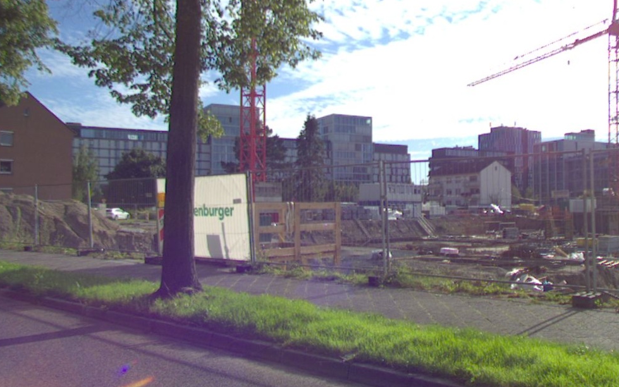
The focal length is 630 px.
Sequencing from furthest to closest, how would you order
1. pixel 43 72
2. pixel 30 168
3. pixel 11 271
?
1. pixel 30 168
2. pixel 43 72
3. pixel 11 271

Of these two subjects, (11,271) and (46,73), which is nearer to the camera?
(11,271)

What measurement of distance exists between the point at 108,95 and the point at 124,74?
1.30 m

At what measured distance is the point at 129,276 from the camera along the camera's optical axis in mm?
12743

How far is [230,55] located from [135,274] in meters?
4.89

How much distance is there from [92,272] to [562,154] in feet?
32.0

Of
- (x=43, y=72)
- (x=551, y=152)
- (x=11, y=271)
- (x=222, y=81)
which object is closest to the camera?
(x=551, y=152)

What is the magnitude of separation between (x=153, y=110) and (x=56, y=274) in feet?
12.5

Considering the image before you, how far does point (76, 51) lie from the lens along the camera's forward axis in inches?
399

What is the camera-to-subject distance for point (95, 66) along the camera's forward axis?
10.6m

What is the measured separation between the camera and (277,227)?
14.5 meters

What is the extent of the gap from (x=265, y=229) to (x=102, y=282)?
4.14 meters

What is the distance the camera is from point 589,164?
8.01 m

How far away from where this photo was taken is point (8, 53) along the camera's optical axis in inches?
777

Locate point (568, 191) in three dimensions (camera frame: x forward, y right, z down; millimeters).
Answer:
(8142, 3441, -31)

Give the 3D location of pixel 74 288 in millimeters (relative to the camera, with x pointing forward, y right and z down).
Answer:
(10282, -3686, 1448)

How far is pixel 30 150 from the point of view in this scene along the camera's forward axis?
6656 centimetres

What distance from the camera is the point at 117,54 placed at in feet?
35.8

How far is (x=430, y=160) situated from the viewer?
9.66 m

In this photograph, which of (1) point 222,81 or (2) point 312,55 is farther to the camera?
(1) point 222,81

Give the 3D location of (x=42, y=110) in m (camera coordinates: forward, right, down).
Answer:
(67.50, -27.45, -8.32)

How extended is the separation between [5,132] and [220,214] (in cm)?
5904

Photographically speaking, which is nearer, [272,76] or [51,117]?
[272,76]
